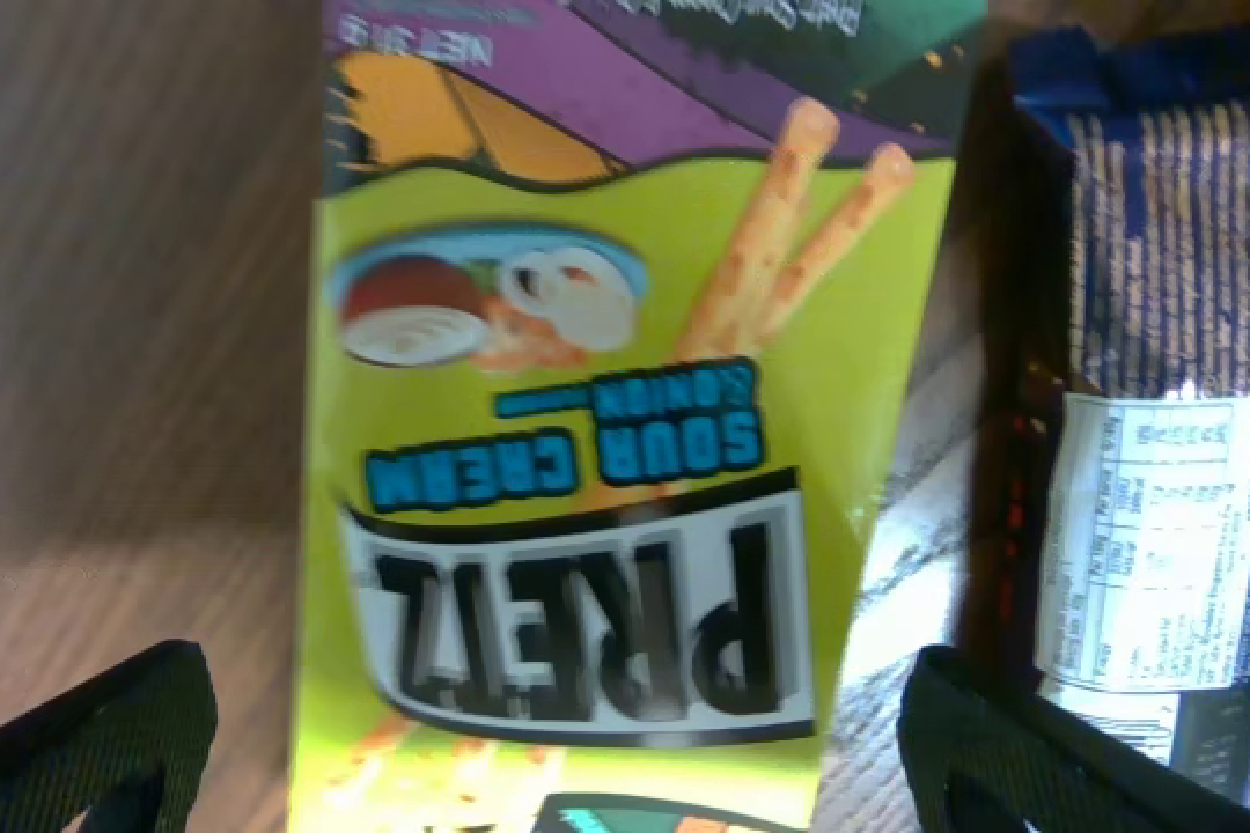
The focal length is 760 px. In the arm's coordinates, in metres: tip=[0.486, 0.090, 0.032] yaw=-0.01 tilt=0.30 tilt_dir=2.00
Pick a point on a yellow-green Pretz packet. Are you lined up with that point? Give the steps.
Yellow-green Pretz packet: at (640, 177)
Spot straight below the gripper: (551, 644)
Error right in the picture ≈ 0.010 m
Error up in the picture ≈ 0.063 m
Picture right, in the arm's axes = (cos(yaw), sin(yaw)) = (cos(-0.01), sin(-0.01)) = (1.000, -0.010)
Picture up, in the arm's axes = (-sin(yaw), cos(yaw)) = (0.010, 1.000)
Move = error right × picture right + error up × picture up = 0.010 × (1.000, -0.010) + 0.063 × (0.010, 1.000) = (0.011, 0.063) m
Goal = tip + move = (0.486, 0.090) + (0.011, 0.063) = (0.497, 0.153) m
Length of the move = √(0.011² + 0.063²) = 0.064 m
Lined up (within 0.02 m)? 0.064 ≥ 0.02, so no
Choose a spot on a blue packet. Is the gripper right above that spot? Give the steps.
Blue packet: at (1149, 542)
Spot straight below the gripper: (551, 644)
Error right in the picture ≈ 0.080 m
Error up in the picture ≈ 0.017 m
Picture right, in the arm's axes = (cos(yaw), sin(yaw)) = (cos(-0.01), sin(-0.01)) = (1.000, -0.010)
Picture up, in the arm's axes = (-sin(yaw), cos(yaw)) = (0.010, 1.000)
Move = error right × picture right + error up × picture up = 0.080 × (1.000, -0.010) + 0.017 × (0.010, 1.000) = (0.080, 0.016) m
Goal = tip + move = (0.486, 0.090) + (0.080, 0.016) = (0.566, 0.106) m
Length of the move = √(0.080² + 0.016²) = 0.082 m
Lined up (within 0.02 m)? 0.082 ≥ 0.02, so no
